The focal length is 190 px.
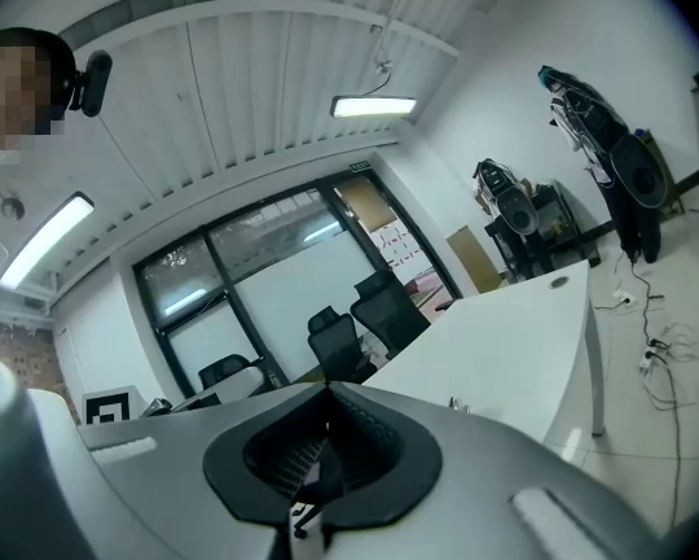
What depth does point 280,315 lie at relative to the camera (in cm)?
189.2

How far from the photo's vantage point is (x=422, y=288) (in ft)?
8.436

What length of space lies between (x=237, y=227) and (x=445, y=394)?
2.395 meters

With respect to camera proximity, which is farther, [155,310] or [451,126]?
[451,126]

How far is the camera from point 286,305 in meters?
1.945

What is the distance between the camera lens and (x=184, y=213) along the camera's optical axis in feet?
5.027

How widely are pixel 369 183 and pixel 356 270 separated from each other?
139.3cm

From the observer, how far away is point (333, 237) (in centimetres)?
234.5

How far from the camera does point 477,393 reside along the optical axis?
0.328 m

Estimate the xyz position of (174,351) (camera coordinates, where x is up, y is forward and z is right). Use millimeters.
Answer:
(-722, 1428, -1748)

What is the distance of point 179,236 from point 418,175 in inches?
129.02

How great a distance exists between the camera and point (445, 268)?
8.798 ft

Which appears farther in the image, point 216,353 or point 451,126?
point 451,126

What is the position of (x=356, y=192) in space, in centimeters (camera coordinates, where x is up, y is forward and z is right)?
(122.3, 261.9, 11.5)

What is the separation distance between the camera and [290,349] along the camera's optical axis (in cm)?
182.7

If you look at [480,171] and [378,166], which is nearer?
[480,171]

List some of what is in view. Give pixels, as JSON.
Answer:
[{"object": "table", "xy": [506, 336]}]

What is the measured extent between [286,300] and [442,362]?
5.625 feet
